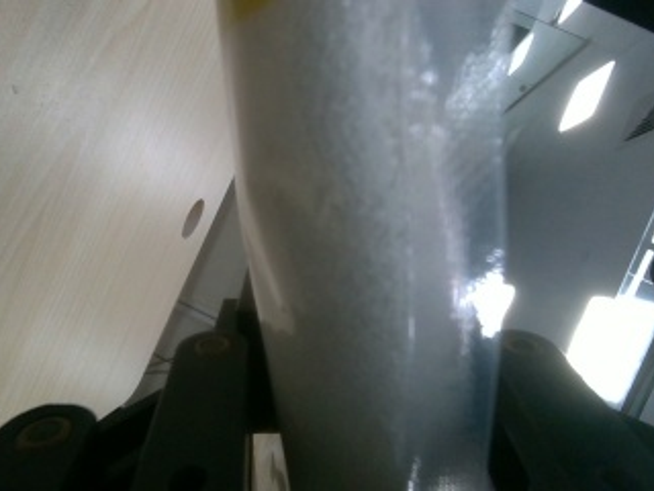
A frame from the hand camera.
please estimate depth for the point at 58,142
(in centimeters) A rough figure will do. about 23 cm
Which is closest to the camera between the point at 593,244 and the point at 199,205? the point at 199,205
By how much does the camera's distance to the point at 630,275 exceed its distance to the point at 54,105? (in centimeters) A rough figure will do. about 227 cm
Along the viewing direction, how far away is the point at 74,127? (in centimeters) A rough figure will do. about 24 cm
I need the actual distance from the point at 599,99 to the point at 593,244, not the on-screen one. (in centimeters) A rough figure will do. about 103 cm
Are the camera and the point at 599,99 separated by more than 500 cm? no
Q: distance between the point at 630,275 and the point at 58,142? (in centimeters) A rough figure will do. about 288 cm
